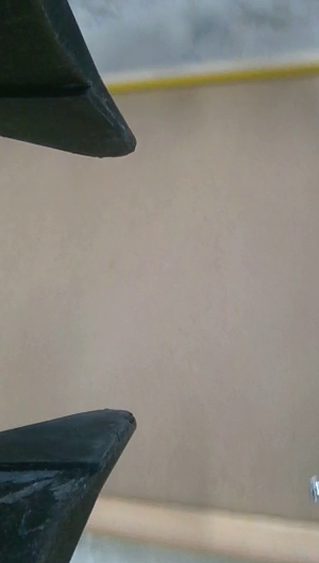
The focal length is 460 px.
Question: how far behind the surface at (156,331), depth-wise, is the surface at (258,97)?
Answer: roughly 91 millimeters

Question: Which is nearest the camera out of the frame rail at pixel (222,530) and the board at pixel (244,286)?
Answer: the frame rail

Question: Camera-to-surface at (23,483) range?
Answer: roughly 95 millimeters

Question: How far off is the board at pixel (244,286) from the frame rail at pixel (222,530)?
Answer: roughly 129 millimeters

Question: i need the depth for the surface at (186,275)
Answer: roughly 282 millimeters

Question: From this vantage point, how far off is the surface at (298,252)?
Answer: roughly 273 millimeters

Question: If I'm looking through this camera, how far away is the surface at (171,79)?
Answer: roughly 393 millimeters

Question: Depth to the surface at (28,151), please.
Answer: roughly 386 millimeters

